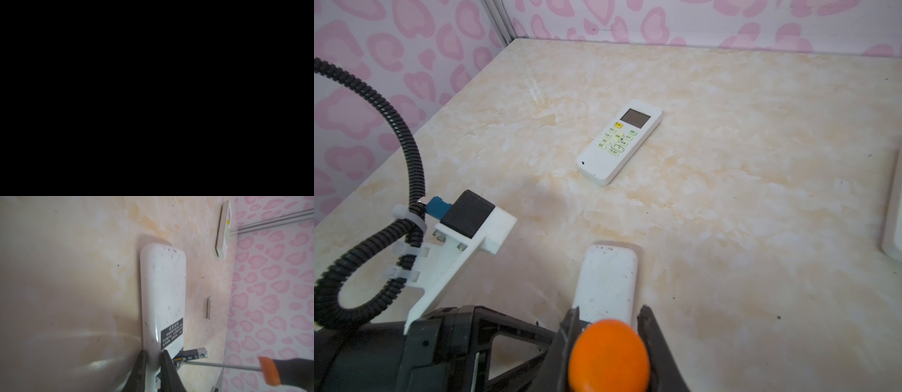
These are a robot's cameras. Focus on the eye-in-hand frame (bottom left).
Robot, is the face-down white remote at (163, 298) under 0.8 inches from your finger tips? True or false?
False
